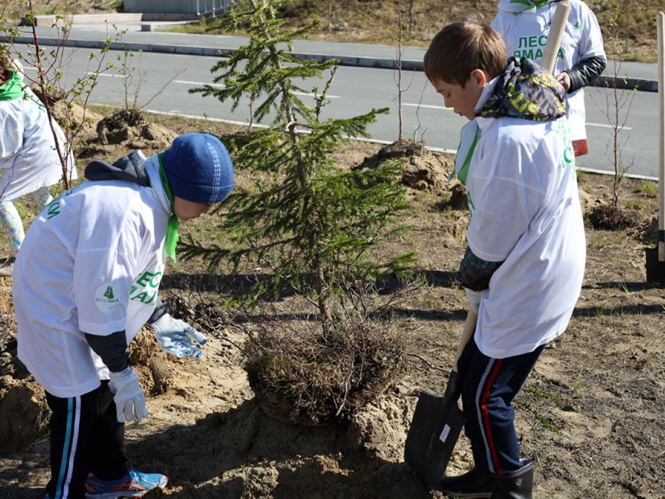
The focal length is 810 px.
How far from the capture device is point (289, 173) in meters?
3.77

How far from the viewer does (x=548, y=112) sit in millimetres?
2503

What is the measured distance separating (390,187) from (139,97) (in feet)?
29.6

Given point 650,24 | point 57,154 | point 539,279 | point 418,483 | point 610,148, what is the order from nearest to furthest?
point 539,279, point 418,483, point 57,154, point 610,148, point 650,24

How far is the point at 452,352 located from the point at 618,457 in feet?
3.79

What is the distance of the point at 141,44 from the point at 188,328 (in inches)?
598

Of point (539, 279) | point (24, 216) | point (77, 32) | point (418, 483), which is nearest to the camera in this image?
point (539, 279)

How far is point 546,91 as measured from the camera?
8.29 feet

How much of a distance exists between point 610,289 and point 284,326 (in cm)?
264

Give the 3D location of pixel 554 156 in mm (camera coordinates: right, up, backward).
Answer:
(685, 288, -2491)

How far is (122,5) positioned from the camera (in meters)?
25.2

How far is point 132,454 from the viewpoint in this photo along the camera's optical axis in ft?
11.6

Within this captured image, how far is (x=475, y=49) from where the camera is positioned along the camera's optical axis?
98.3 inches

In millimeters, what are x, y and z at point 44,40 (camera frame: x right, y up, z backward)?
(-6780, 4907, -18910)

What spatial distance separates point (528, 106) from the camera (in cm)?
248

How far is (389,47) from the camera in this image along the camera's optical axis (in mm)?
16755

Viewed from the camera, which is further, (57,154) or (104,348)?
(57,154)

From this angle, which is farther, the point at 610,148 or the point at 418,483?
the point at 610,148

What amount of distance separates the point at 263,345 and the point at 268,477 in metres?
0.55

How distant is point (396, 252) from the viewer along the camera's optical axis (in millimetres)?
5971

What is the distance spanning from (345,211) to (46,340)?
1499 millimetres

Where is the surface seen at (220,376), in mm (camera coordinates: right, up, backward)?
(-597, -676, -4279)

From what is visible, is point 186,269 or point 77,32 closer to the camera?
point 186,269
